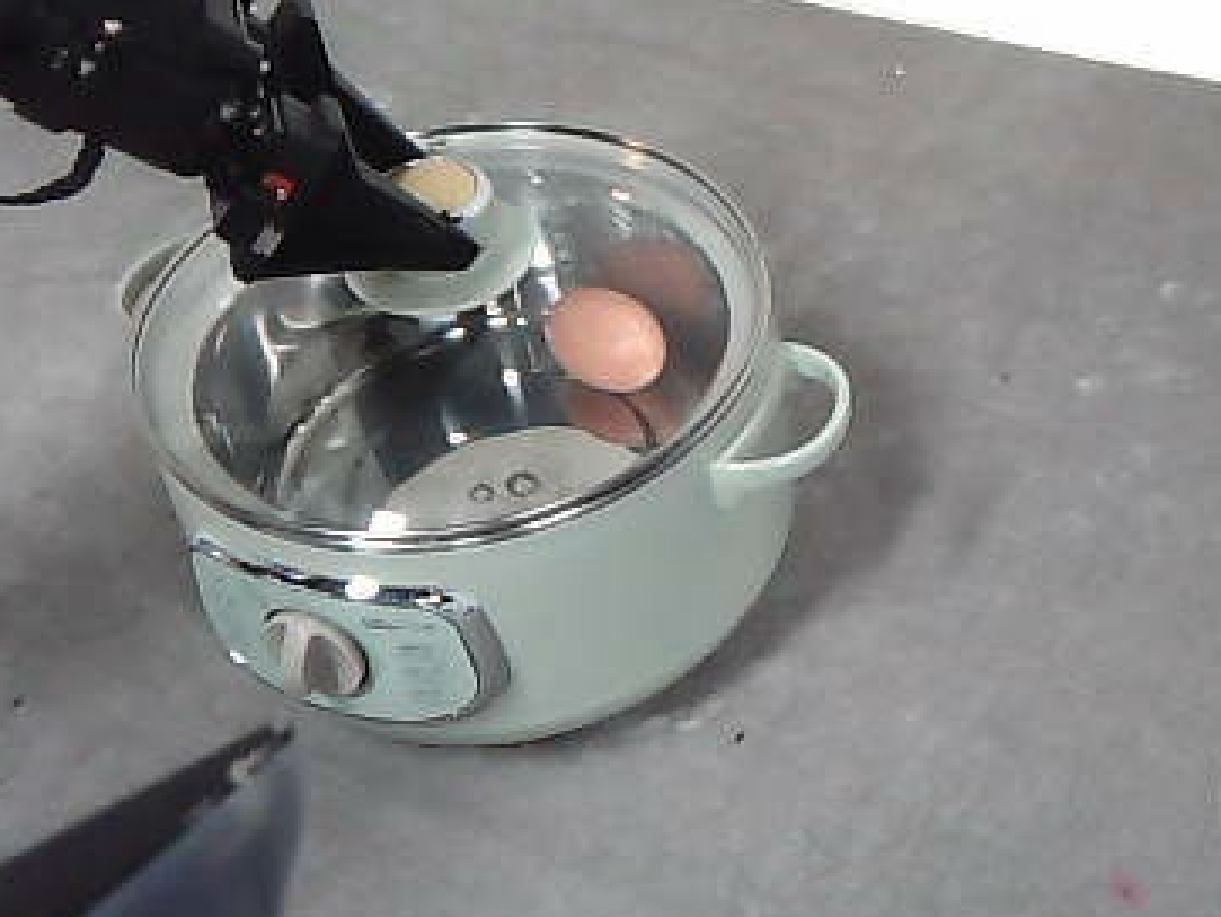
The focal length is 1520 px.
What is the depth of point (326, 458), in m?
0.657
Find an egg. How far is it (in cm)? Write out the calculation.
Pixel: (603, 333)
Edge pixels: (549, 340), (664, 340)
Apparent size = 664 - 549 = 115 px
True size ≈ 5.2 cm
Depth = focal length * true size / apparent size = 1520 * 5.2 / 115 = 68.7 cm
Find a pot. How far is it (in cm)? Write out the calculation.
Pixel: (421, 546)
Edge pixels: (192, 564), (774, 314)
Apparent size = sqrt((774 - 192)^2 + (564 - 314)^2) = 633 px
True size ≈ 22.9 cm
Depth = focal length * true size / apparent size = 1520 * 22.9 / 633 = 55.0 cm
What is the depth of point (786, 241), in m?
0.803
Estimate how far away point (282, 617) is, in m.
0.534
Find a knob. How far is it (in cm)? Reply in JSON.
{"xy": [316, 661], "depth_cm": 53.5}
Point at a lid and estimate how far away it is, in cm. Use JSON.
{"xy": [333, 407], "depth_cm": 66.1}
